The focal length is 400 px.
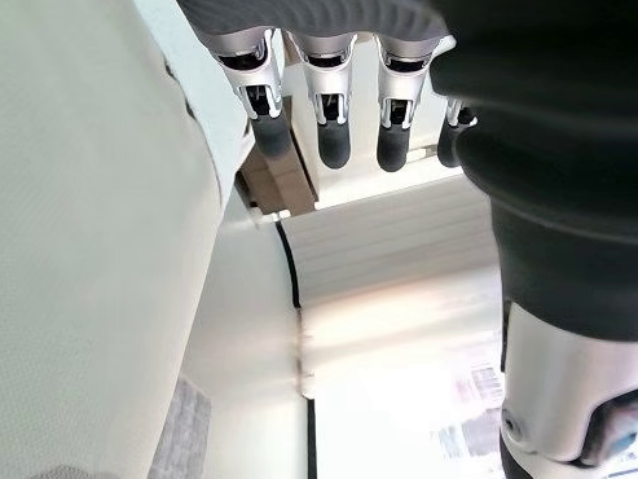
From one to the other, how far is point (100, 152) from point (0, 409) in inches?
7.29

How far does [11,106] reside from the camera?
0.816 feet

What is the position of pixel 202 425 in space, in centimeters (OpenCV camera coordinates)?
(-34.0, 54.9, 120.1)

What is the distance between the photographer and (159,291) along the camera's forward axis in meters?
0.364

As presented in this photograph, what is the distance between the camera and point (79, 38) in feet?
1.094

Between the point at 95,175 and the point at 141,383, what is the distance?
0.164 metres

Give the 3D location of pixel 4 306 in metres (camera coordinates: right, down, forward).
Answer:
(-0.161, 0.035, 0.220)

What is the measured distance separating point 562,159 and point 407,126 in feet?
0.386

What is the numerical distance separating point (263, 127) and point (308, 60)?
3.9 cm

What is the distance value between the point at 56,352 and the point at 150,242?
13.1 centimetres

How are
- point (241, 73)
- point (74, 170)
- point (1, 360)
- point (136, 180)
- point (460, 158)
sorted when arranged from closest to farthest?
point (460, 158) < point (241, 73) < point (1, 360) < point (74, 170) < point (136, 180)

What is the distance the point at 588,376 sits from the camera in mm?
56

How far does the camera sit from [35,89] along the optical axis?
0.269 metres

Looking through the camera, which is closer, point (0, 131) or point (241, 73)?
point (241, 73)

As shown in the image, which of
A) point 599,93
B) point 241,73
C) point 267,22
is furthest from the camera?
point 241,73

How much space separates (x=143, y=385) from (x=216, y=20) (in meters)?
0.315

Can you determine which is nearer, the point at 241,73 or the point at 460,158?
the point at 460,158

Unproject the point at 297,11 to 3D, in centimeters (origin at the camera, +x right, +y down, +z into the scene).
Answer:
(-0.4, -4.3, 7.8)

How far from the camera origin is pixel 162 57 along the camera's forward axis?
0.472 metres

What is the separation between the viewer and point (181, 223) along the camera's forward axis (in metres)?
0.435

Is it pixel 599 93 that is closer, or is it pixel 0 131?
pixel 599 93

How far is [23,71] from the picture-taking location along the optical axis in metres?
0.264

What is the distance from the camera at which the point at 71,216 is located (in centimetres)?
27.7
